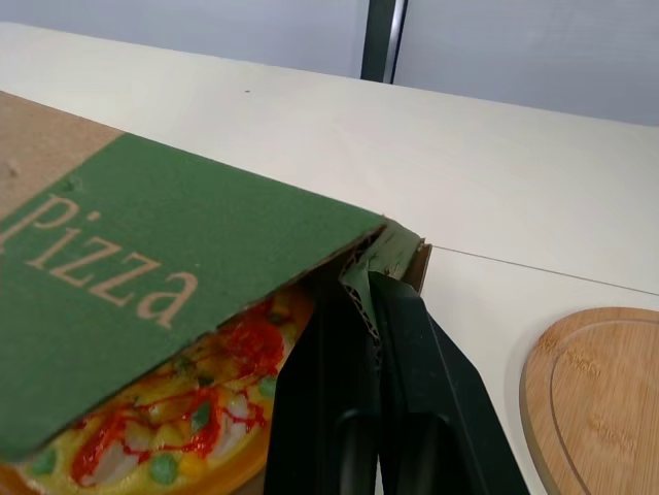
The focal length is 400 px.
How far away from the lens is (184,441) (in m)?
0.185

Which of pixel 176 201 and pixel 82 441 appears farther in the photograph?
pixel 82 441

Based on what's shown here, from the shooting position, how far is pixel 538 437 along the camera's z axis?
20.3cm

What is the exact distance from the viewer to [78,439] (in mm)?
176

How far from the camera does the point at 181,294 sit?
63mm

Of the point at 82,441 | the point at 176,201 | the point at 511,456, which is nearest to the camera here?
the point at 511,456

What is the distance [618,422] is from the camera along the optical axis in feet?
0.689

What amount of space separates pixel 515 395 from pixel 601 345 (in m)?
0.071

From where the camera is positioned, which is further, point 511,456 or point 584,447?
point 584,447

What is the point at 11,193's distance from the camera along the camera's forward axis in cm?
8.9

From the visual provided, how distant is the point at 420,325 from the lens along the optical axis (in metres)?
0.069

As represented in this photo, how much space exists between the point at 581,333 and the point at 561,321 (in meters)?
0.013

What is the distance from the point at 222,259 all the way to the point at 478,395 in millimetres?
46

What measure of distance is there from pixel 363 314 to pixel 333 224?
1.7cm

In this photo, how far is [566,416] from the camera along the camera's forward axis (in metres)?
0.211

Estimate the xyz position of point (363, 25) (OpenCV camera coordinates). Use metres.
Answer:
(0.059, -0.408, 0.730)

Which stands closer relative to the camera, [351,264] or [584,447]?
[351,264]

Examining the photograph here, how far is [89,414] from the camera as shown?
58 millimetres

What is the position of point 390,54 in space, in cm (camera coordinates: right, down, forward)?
(10.8, -35.5, 73.1)

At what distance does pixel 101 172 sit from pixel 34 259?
0.098ft

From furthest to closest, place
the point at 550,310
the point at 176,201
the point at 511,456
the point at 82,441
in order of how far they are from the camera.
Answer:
1. the point at 550,310
2. the point at 82,441
3. the point at 176,201
4. the point at 511,456

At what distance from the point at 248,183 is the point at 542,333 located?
24.6cm

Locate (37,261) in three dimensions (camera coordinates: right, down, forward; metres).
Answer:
(-0.052, 0.002, 0.071)
